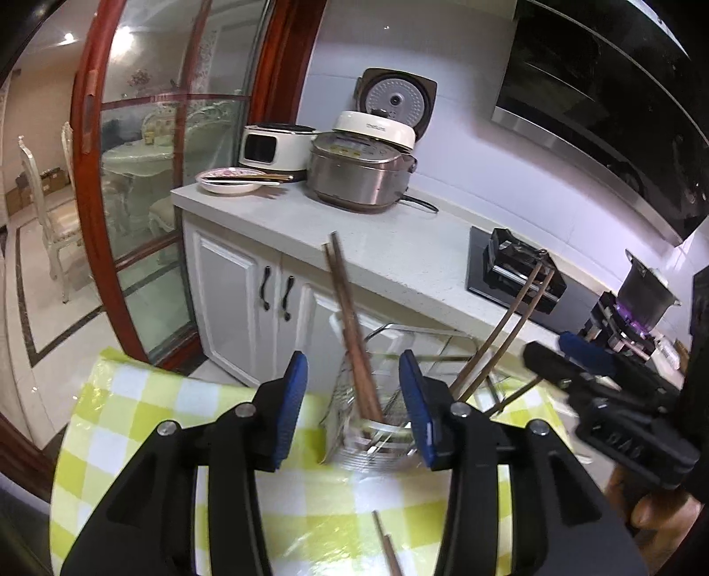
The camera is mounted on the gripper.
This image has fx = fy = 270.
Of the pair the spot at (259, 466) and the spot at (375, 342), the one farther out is the spot at (375, 342).
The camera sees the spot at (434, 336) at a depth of 0.50 meters.
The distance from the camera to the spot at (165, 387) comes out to 0.29 meters.
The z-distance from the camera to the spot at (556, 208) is 0.73 meters.
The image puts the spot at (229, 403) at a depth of 0.30 meters.
